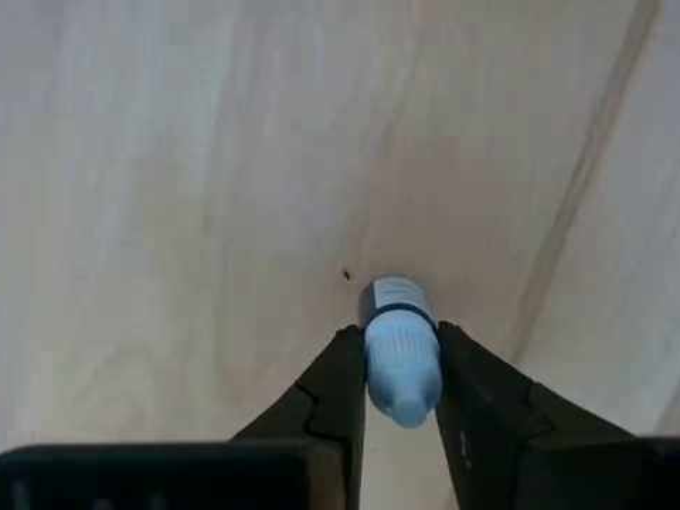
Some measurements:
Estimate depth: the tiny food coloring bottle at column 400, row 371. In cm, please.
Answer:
8.5
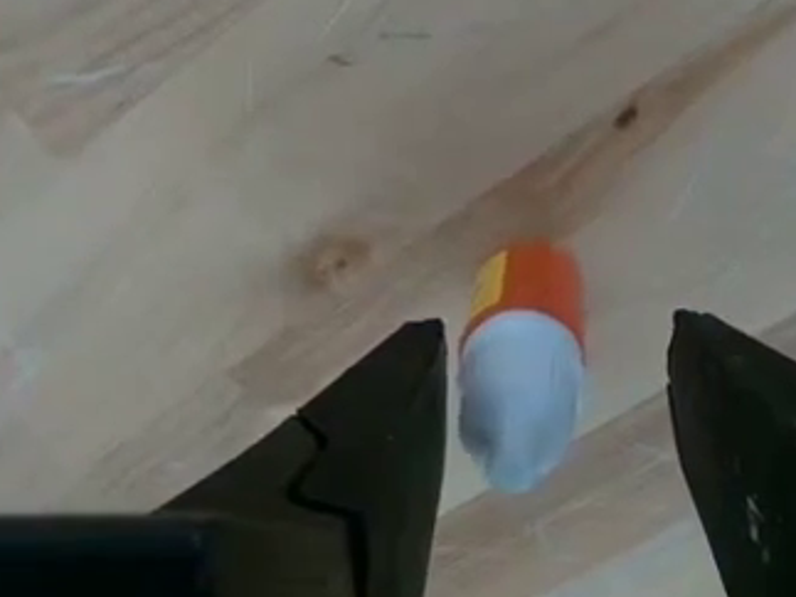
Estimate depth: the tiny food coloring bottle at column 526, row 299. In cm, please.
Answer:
11.0
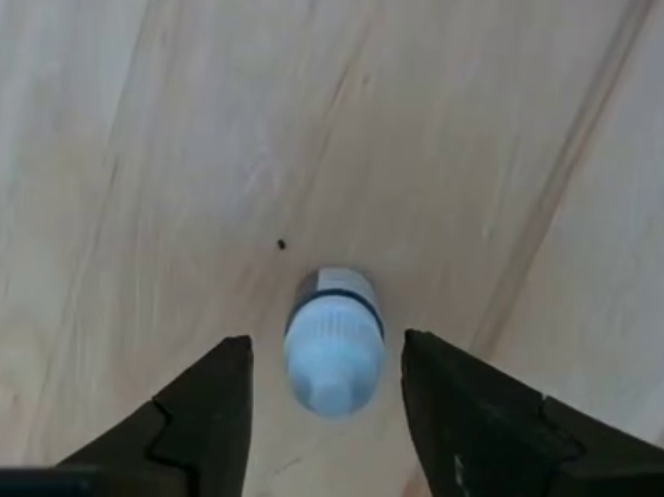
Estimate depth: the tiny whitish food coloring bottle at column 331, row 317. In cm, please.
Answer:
9.9
